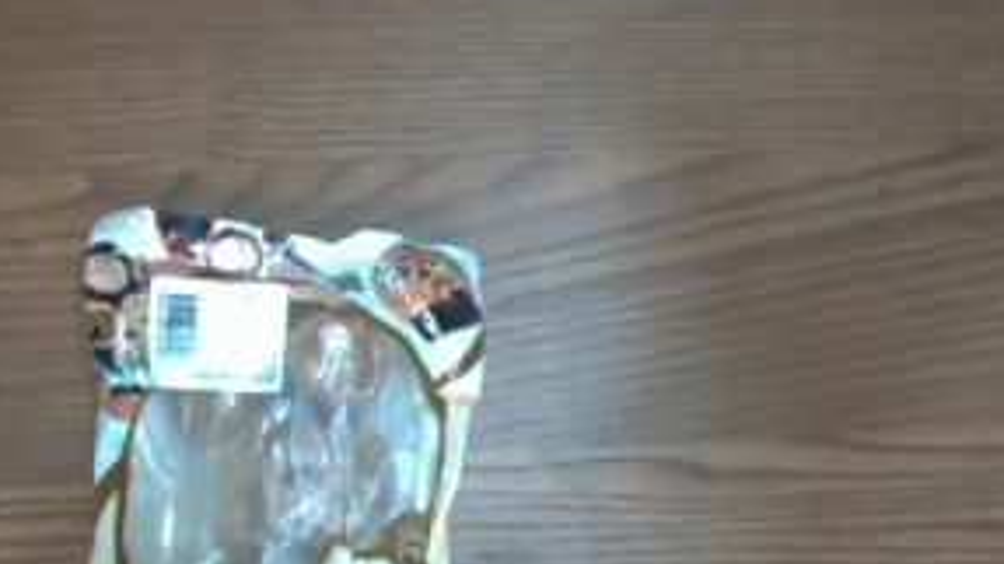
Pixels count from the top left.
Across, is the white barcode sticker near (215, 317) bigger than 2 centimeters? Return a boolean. true
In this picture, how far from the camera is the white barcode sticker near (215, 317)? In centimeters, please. Roughly 41.0 centimeters from the viewpoint.
